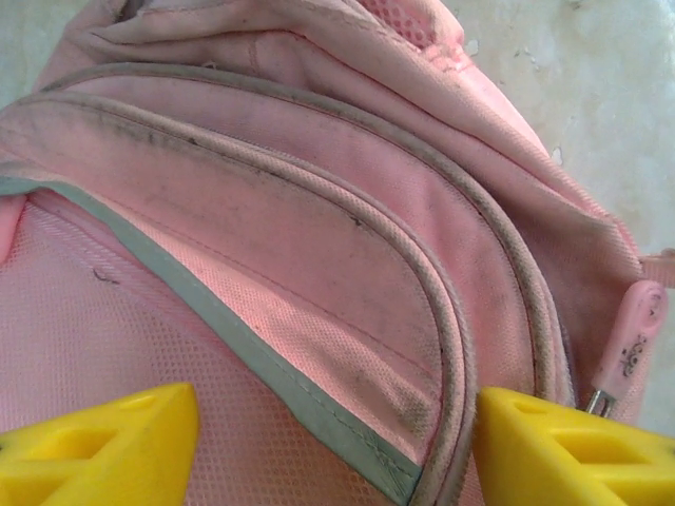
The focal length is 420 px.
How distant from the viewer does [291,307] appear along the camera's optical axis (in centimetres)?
10.7

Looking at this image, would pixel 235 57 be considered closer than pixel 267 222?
No

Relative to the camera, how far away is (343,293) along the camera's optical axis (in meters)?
0.103

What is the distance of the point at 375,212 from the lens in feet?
0.330

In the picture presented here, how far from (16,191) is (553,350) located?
0.579 feet

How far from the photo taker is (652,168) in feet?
0.465

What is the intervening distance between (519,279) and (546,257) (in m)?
0.017

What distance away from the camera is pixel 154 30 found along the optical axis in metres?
0.150

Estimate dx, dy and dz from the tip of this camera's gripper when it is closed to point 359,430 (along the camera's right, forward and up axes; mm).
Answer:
(5, -4, -4)

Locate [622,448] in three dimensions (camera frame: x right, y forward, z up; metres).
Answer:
(0.048, 0.067, -0.032)

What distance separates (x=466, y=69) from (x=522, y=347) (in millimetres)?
83

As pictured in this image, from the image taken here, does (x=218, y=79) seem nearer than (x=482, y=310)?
No

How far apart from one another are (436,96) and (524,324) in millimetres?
63

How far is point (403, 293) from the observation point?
9.7 centimetres

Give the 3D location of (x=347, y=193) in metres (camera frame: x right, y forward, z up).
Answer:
(0.004, 0.103, 0.016)

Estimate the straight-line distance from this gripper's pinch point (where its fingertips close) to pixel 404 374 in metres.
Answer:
0.018

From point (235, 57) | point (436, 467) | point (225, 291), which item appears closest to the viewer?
point (436, 467)

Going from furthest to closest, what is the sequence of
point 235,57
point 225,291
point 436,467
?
point 235,57, point 225,291, point 436,467

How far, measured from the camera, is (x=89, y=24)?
17.0 cm

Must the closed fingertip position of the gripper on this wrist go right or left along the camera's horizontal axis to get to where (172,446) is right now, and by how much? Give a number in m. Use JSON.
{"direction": "left", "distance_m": 0.032}

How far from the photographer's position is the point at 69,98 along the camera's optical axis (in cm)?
14.9

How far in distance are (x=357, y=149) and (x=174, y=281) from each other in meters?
0.063

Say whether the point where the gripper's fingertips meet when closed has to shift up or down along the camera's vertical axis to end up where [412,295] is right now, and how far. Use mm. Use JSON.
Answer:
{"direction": "up", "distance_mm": 25}

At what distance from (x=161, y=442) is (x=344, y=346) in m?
0.043

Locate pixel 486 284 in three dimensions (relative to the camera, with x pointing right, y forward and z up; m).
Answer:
(0.040, 0.105, -0.007)

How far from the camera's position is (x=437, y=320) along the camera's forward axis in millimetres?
93

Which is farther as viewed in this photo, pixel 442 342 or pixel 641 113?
pixel 641 113
